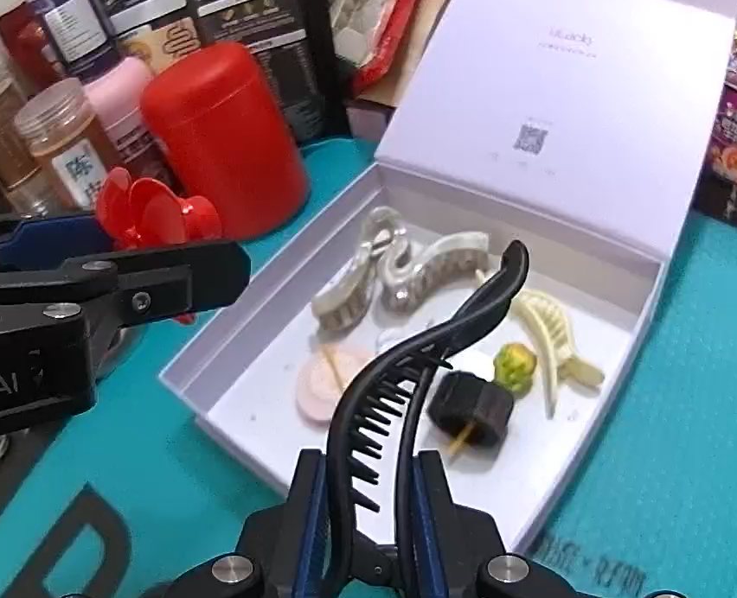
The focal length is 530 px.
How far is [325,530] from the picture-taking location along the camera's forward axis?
91 millimetres

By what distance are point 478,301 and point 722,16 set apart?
32.6cm

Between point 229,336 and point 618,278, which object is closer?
point 618,278

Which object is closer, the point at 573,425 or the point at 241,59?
the point at 573,425

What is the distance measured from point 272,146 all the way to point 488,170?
0.177 m

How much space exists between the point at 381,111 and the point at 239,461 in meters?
0.323

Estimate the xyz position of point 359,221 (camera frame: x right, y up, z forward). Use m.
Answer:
(-0.007, 0.058, 0.399)

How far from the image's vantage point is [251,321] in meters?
0.351

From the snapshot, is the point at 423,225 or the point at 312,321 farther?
the point at 423,225

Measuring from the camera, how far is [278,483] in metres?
0.261

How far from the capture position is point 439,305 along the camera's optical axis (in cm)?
36.1

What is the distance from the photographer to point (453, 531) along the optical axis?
82mm

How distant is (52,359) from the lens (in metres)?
0.079

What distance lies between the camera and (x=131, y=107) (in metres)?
0.396

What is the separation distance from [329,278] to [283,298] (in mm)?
45

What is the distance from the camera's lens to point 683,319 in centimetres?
30.8

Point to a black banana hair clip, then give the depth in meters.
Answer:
[425,359], 0.123 meters

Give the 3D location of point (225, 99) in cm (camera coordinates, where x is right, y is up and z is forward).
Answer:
(-10.6, 14.9, 36.8)
